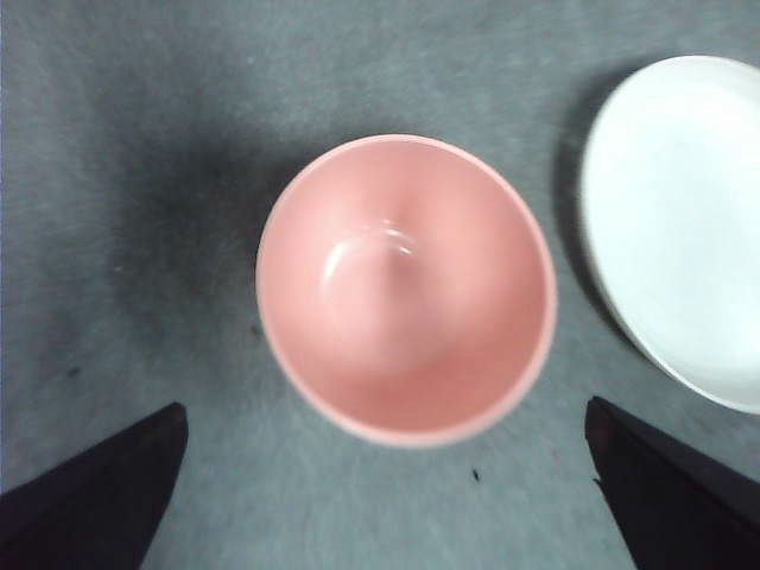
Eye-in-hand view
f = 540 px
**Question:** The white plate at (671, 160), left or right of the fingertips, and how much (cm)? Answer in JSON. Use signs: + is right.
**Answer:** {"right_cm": 16.5}

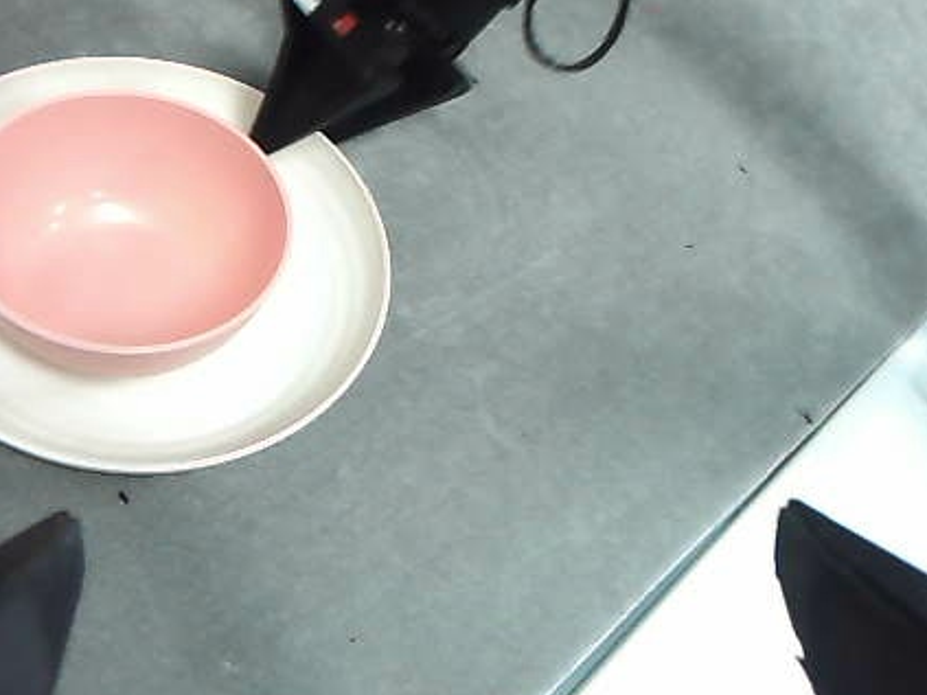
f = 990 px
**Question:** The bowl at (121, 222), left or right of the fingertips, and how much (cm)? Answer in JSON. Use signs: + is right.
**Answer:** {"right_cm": -13.5}

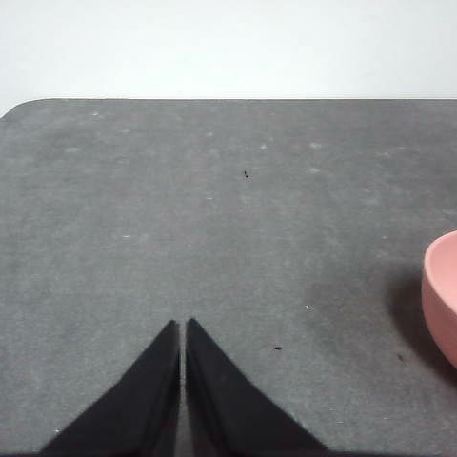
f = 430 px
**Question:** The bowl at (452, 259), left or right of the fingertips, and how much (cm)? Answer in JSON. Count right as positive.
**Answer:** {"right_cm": 16.8}

